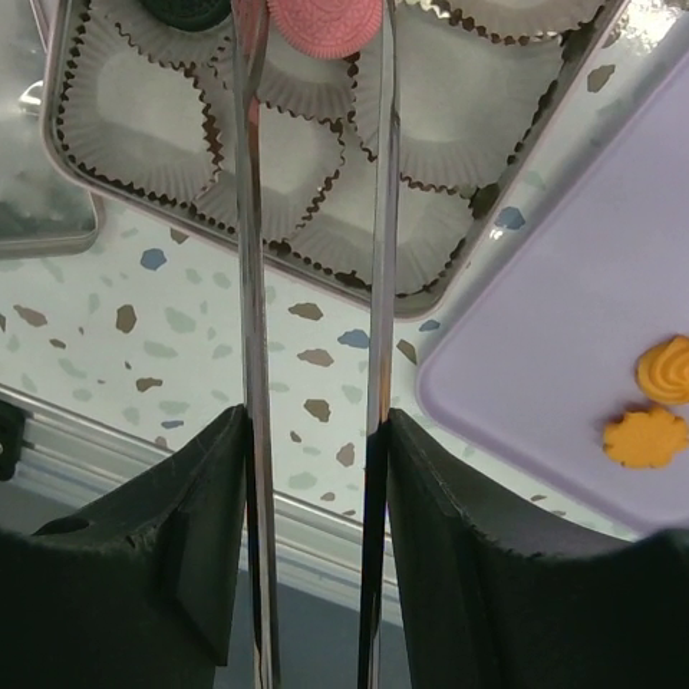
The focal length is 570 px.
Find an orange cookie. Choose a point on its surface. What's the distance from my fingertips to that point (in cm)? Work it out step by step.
Where the fingertips would meet: at (316, 421), depth ≈ 14.9 cm
Orange cookie: at (678, 372), depth ≈ 29.3 cm
Ahead = object depth − fingertip depth = 29.3 − 14.9 = 14.4 cm
Right of the fingertips ≈ 18.8 cm
Down from the fingertips ≈ -0.8 cm
Distance = √(ahead² + right² + down²) = √(14.4² + 18.8² + (-0.8)²) = 23.7 cm
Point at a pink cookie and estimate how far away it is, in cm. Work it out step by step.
Position in the image: (327, 29)
Opposite edges: (279, 29), (378, 29)
Apparent size = 378 − 279 = 99 px
True size ≈ 3.4 cm
Distance from the camera = focal length × true size / apparent size = 570 × 3.4 / 99 = 19.6 cm
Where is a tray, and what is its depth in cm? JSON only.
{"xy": [652, 251], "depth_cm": 27.2}
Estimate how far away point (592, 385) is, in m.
0.316
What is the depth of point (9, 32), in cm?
25.5
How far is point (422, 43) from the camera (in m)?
0.230
